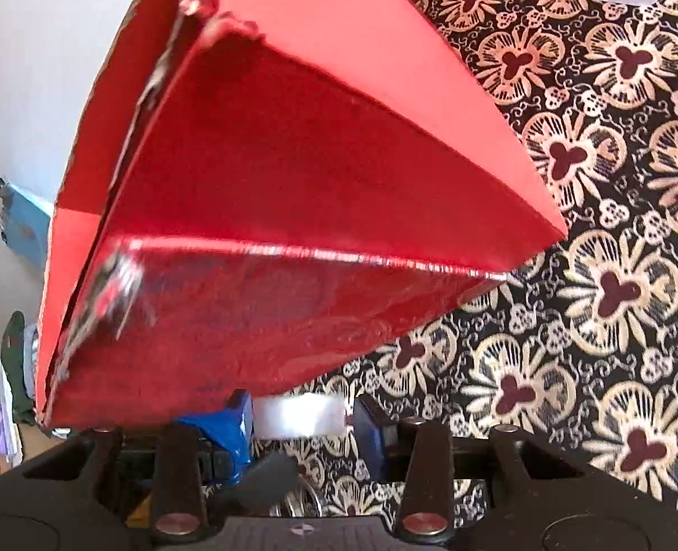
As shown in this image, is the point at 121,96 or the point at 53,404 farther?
the point at 121,96

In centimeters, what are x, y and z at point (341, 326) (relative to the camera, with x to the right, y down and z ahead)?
(0.1, 1.8, 14.4)

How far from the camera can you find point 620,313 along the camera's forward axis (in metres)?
0.110

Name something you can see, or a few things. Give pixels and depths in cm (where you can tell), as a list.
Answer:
- red box (283,167): 7.2 cm
- clear tape roll (297,416)

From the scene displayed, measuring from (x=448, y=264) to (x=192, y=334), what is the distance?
0.079 meters

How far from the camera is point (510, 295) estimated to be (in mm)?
140

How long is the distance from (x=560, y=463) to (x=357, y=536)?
44 millimetres

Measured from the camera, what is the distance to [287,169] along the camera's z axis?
0.239 feet

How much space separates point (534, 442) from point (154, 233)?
0.089 metres

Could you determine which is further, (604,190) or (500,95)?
(500,95)

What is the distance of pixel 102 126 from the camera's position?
24.5 cm

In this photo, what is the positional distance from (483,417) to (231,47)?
0.138 m

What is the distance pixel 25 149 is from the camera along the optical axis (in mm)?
623

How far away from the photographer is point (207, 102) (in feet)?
0.183

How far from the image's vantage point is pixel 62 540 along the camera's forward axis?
4.1cm

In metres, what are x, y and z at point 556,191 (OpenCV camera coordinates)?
(0.076, -0.030, 0.131)

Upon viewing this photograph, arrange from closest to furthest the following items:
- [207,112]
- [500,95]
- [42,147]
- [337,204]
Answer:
[207,112] < [337,204] < [500,95] < [42,147]

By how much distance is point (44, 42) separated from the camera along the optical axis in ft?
1.519
